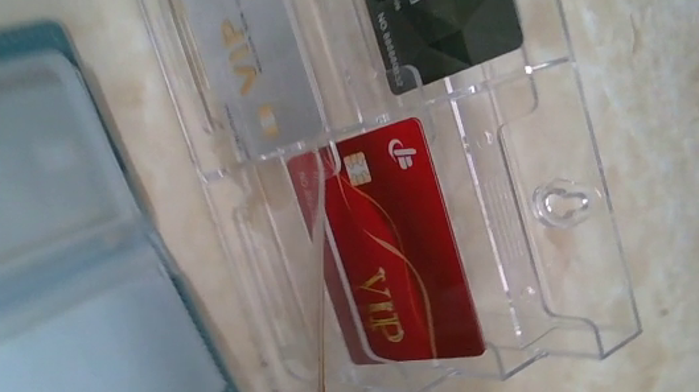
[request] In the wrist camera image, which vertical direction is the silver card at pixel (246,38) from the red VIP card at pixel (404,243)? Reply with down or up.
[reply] Up
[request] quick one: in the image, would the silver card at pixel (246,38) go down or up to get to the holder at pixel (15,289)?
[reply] Down
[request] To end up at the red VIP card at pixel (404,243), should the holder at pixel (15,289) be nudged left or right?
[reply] Right
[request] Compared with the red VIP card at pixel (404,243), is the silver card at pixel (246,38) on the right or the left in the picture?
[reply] Left
